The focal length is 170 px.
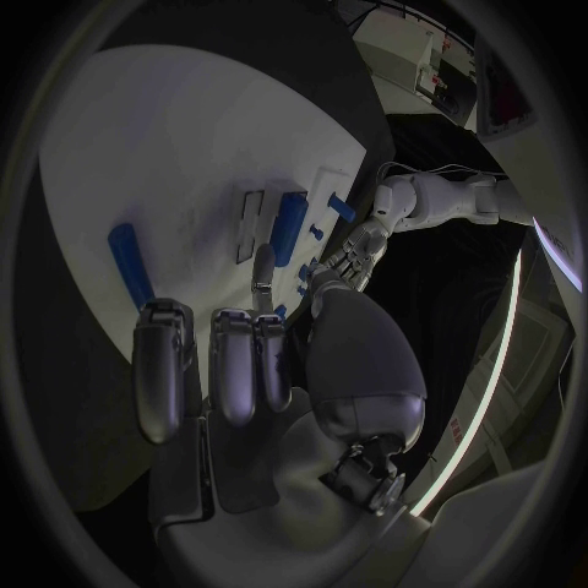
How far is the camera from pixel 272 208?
0.453 feet

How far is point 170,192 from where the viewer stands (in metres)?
0.074

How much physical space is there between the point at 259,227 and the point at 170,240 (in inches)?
2.96

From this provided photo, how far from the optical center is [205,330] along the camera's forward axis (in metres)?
0.167

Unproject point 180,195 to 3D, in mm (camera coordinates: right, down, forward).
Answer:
(-66, -48, 80)

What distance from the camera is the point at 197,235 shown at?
0.106 m

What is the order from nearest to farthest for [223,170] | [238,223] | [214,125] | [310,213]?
[214,125] → [223,170] → [238,223] → [310,213]

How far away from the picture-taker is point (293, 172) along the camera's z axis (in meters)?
0.149

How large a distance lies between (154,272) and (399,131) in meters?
1.439

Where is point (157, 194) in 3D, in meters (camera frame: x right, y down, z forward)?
(-0.074, -0.045, 0.068)

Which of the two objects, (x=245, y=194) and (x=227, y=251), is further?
(x=227, y=251)

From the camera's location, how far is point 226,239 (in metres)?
0.130

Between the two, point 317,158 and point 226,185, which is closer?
point 226,185

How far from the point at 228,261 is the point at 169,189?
0.264 feet

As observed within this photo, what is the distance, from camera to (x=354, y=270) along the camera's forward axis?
0.356 m

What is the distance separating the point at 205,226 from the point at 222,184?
0.027 metres

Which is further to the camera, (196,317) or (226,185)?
(196,317)

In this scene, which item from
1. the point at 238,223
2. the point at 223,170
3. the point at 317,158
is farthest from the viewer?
the point at 317,158

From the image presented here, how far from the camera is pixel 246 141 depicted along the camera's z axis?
9.4 centimetres

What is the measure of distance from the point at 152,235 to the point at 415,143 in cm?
141.5

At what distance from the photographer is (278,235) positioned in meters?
0.154

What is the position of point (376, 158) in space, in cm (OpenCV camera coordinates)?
(22.3, -27.9, 33.5)

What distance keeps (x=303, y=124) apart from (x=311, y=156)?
3.7 cm
